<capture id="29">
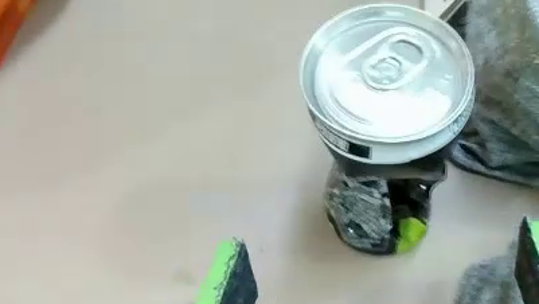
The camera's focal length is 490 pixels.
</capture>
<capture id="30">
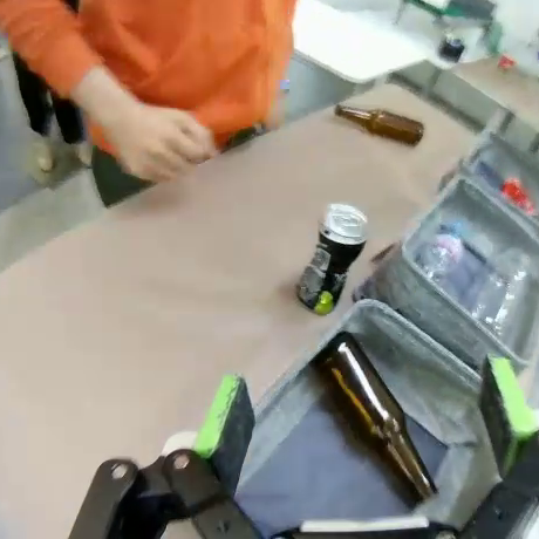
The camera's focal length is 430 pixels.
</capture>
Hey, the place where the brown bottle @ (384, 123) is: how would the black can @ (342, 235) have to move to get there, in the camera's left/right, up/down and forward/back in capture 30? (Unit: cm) right: 14.2 cm; up: 25.9 cm; forward: 40.0 cm
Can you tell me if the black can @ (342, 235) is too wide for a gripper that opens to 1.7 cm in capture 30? yes
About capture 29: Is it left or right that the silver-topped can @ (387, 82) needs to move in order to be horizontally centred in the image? left
